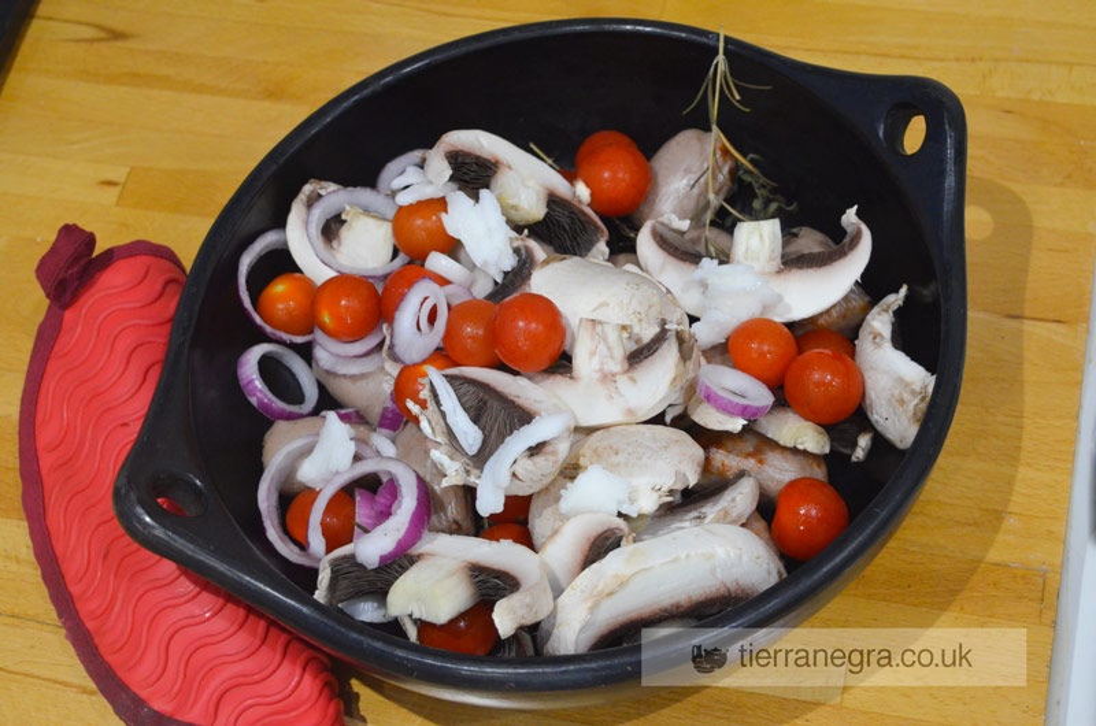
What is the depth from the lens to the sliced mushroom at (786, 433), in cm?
75.9
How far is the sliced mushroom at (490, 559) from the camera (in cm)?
71.5
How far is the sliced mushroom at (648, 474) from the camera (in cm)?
73.9
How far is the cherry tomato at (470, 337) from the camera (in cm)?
76.7
